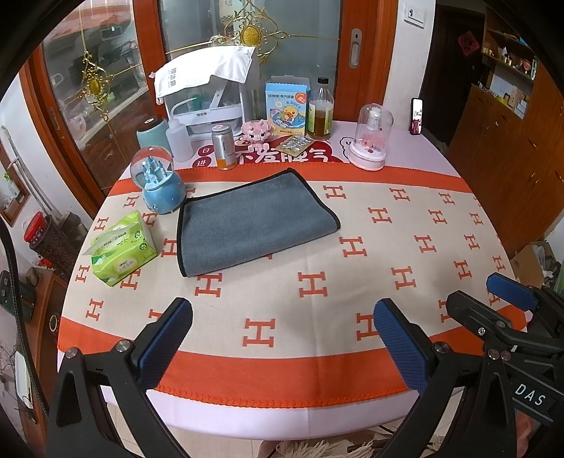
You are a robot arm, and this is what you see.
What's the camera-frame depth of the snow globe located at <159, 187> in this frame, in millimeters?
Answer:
396 millimeters
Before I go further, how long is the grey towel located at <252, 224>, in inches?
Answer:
11.8 inches
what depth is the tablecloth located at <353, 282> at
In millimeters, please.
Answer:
351 millimeters
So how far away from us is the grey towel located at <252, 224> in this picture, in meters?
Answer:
0.410 meters
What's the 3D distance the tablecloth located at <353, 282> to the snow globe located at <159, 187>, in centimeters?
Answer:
42.2 centimeters
